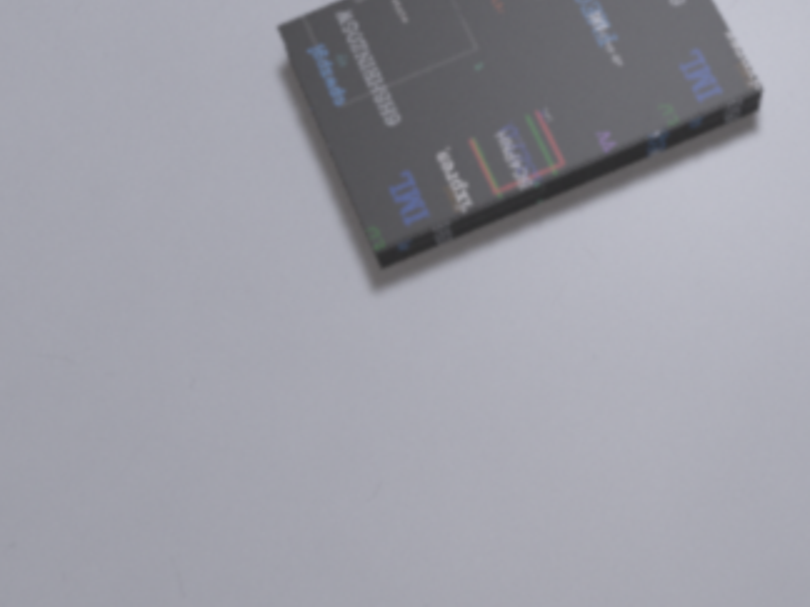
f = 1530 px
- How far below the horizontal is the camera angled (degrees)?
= 67
